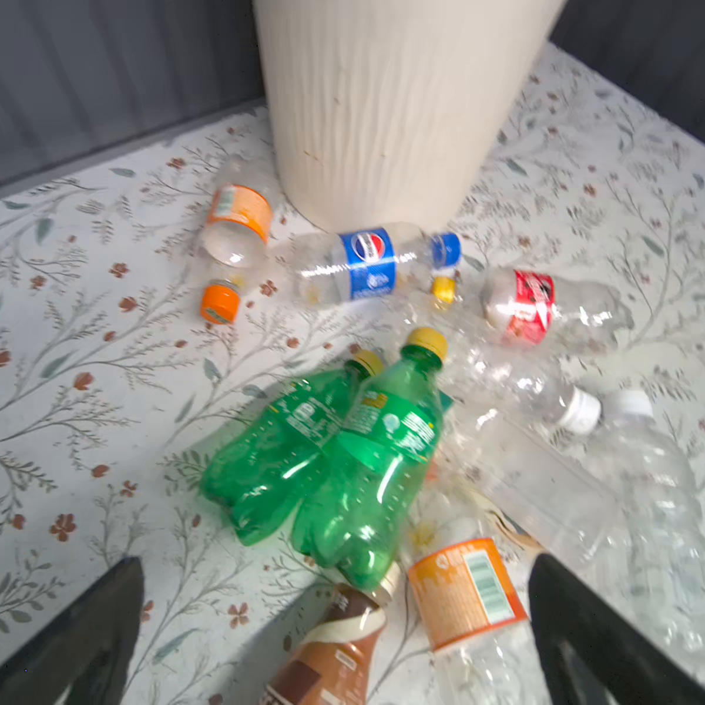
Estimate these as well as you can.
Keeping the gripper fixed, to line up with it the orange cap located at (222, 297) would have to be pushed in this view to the right.
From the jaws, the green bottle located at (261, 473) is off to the left as seen in the photo.
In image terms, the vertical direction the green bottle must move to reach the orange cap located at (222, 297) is up.
